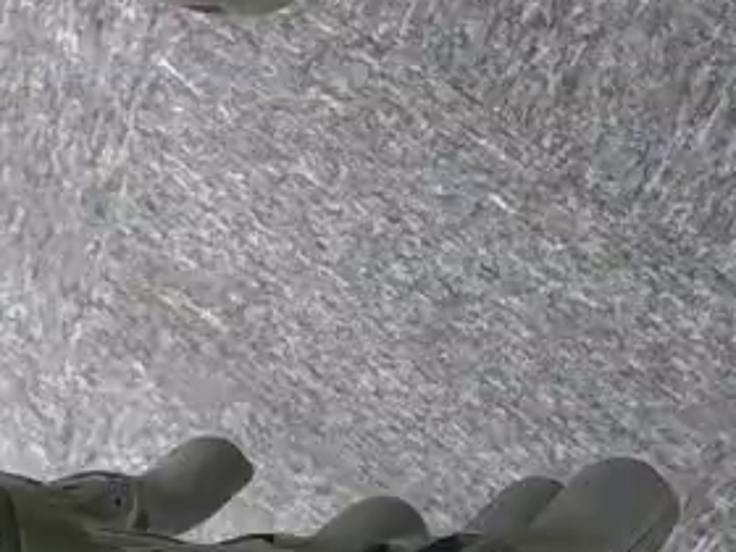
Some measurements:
What's the range from the camera to point x=440, y=166? Roughly is fine. About 749 millimetres.
Less than 370 millimetres between the lens and point x=348, y=398? (yes/no) No.
What's the distance to point x=69, y=369 from the camera position? Roughly is fine. About 1084 millimetres.
how far away is point x=621, y=111 from the camera in this shot
Roughly is fine. About 662 millimetres.
What is the distance between the camera and point x=718, y=550? Roughly is fine. About 745 millimetres.
